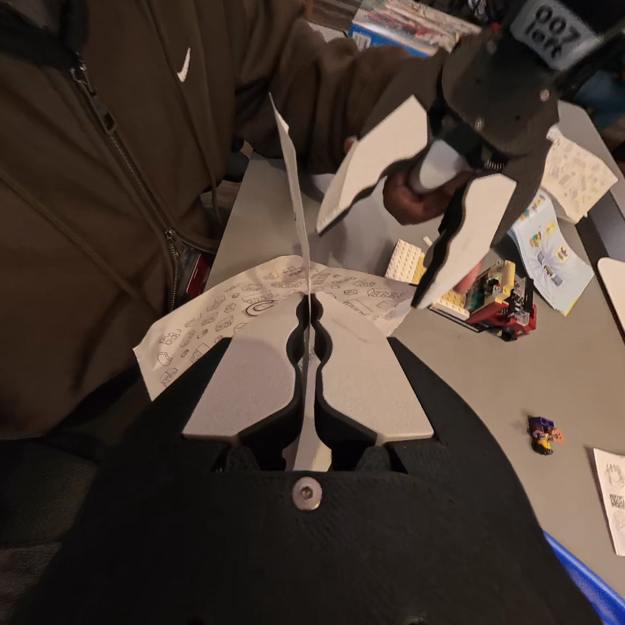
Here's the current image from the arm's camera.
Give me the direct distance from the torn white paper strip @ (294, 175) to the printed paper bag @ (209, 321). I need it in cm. about 15.8 cm
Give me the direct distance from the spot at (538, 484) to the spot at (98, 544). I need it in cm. about 37.1 cm
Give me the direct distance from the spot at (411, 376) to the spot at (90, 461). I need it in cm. about 35.4 cm
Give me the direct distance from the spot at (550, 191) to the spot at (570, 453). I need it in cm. about 40.0 cm
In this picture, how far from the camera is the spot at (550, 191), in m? about 0.434 m
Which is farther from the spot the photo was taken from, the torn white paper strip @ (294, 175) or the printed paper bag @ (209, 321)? the printed paper bag
